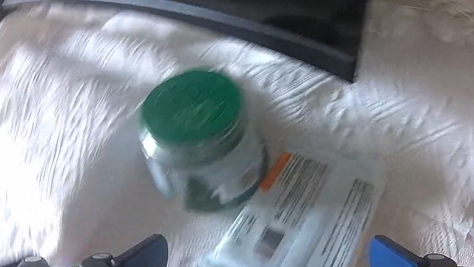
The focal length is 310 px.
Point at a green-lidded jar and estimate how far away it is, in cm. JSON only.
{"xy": [204, 152], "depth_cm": 16.6}
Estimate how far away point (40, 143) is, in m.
0.22
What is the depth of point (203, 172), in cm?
17.4
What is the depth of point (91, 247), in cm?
20.5
